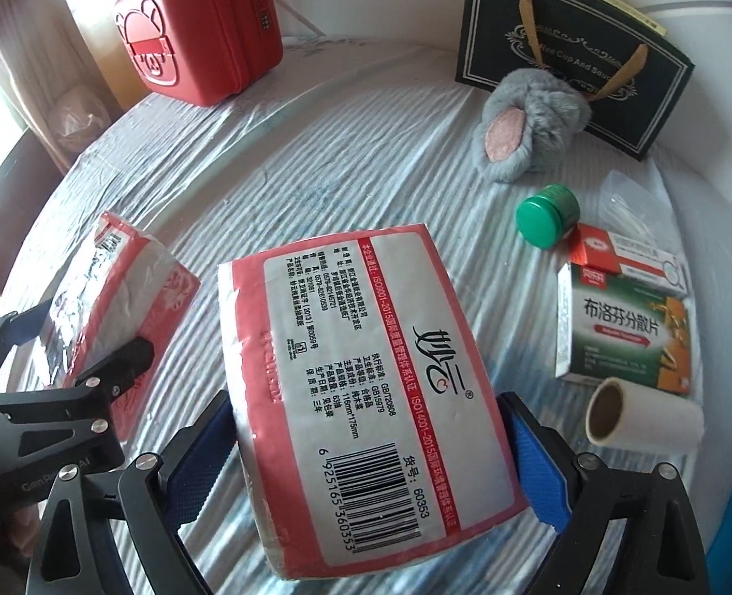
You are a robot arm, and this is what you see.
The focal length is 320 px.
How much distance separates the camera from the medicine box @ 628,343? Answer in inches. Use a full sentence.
The range from the camera to the medicine box @ 628,343 is 6.8 in.

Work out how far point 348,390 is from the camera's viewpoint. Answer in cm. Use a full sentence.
The distance between the lens and point 348,390 is 9.1 cm.

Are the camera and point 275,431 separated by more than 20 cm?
nope

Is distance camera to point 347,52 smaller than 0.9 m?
yep

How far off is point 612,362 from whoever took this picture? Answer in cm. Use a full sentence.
The estimated depth of point 612,362 from the camera is 16.9 cm.

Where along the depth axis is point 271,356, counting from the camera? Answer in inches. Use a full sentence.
In this image, the depth of point 271,356 is roughly 3.8 in.

